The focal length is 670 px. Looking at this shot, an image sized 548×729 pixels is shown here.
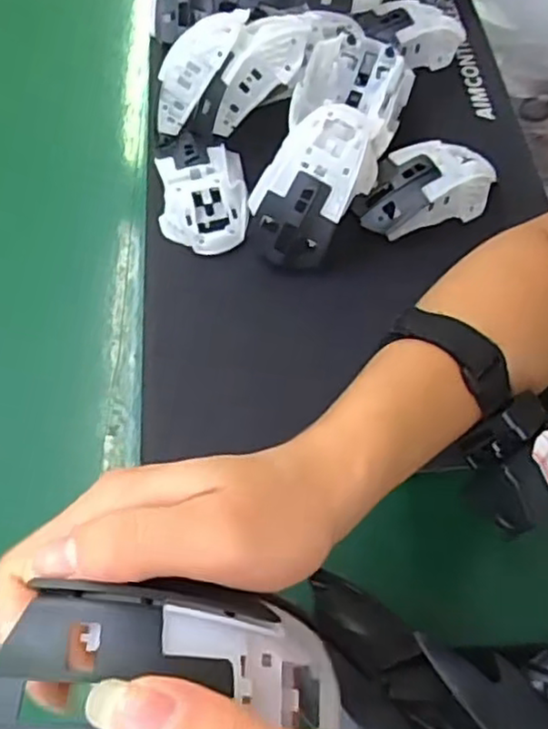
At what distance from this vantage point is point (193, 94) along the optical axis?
0.491 metres

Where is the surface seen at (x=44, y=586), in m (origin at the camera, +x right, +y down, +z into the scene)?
(-0.067, 0.065, 0.198)

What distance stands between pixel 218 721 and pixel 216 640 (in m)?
0.029

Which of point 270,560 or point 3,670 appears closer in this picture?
point 3,670

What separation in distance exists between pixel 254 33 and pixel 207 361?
24.6 centimetres

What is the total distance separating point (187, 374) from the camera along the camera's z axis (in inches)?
17.82

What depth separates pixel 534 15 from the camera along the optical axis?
2.168 feet

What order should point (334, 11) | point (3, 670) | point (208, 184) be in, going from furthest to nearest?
point (334, 11), point (208, 184), point (3, 670)

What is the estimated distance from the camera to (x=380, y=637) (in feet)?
1.173

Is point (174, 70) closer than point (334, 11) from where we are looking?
Yes

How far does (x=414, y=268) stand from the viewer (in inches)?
18.99

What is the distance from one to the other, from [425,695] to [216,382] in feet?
0.726

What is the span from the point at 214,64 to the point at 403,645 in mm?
400

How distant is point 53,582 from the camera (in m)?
0.199

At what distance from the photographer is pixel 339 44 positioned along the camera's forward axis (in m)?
0.501

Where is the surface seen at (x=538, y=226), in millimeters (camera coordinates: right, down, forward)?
(149, -78, 378)

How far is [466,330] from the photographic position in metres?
0.319

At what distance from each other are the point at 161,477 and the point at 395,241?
0.320 meters

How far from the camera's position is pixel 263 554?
20.8cm

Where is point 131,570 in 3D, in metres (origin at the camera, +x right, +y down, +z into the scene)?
(-0.042, 0.060, 0.200)

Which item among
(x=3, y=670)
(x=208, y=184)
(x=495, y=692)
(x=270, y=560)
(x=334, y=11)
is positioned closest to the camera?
(x=3, y=670)

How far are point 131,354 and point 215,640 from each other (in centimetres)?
28.7

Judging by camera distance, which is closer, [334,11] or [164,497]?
[164,497]
